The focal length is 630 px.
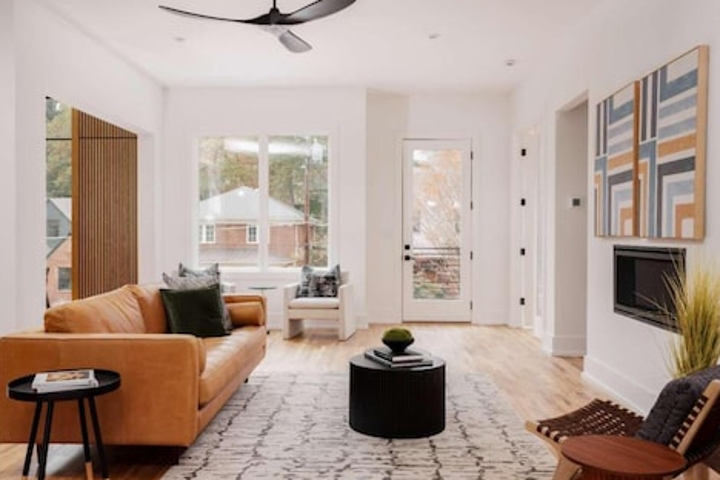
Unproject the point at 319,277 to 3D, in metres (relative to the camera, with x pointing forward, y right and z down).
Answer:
(7.28, -0.48, 0.44)

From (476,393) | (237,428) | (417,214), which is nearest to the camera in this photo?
(237,428)

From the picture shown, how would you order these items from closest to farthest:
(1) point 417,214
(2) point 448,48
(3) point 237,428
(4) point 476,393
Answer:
(3) point 237,428, (4) point 476,393, (2) point 448,48, (1) point 417,214

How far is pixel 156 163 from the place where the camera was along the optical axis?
25.4 ft

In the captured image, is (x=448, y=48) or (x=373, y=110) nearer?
(x=448, y=48)

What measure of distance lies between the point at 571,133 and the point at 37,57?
473 cm

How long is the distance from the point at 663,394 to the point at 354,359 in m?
1.90

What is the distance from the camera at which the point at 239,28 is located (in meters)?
5.54

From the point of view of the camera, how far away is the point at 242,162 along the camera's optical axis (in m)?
8.08

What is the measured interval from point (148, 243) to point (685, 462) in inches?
262

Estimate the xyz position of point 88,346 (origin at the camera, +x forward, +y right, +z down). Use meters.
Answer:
(2.95, -1.29, 0.51)

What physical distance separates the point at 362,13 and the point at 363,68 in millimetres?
1753

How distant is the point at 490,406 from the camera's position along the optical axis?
4205 millimetres

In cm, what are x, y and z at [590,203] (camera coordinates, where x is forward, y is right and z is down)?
(504, 182, -28)

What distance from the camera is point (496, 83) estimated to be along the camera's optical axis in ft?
25.3

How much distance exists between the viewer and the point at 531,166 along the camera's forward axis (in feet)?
25.4

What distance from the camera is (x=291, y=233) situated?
804cm

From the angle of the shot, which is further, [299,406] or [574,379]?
[574,379]

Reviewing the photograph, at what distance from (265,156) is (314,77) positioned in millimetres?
1244

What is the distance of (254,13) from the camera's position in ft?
17.2

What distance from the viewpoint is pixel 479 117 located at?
8269 mm

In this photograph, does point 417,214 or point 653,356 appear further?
point 417,214

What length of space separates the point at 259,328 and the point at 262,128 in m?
3.85
